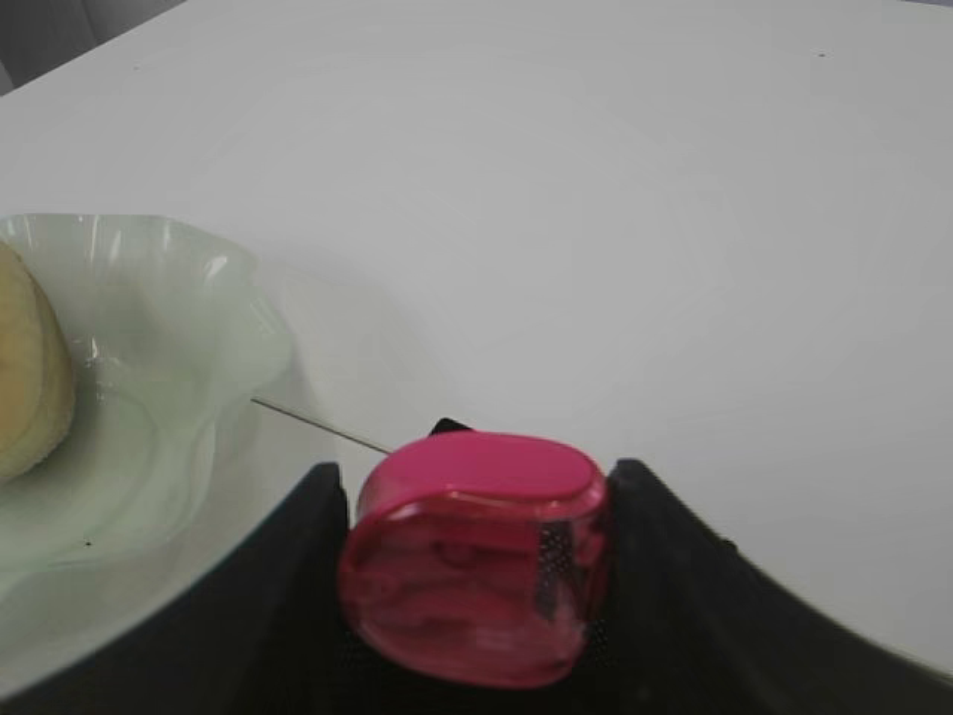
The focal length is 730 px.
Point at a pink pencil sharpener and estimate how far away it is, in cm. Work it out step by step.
Position in the image: (475, 565)
Edges: (347, 539), (605, 575)
Apparent size = √((605 − 347)² + (575 − 539)²) = 260 px
Real size ≈ 3.7 cm
Depth = focal length × real size ÷ apparent size = 730 × 3.7 ÷ 260 = 10.4 cm
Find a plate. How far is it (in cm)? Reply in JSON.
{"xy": [166, 446], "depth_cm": 31.6}
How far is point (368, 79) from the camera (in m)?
0.572
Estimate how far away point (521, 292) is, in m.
0.380
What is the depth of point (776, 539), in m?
0.273
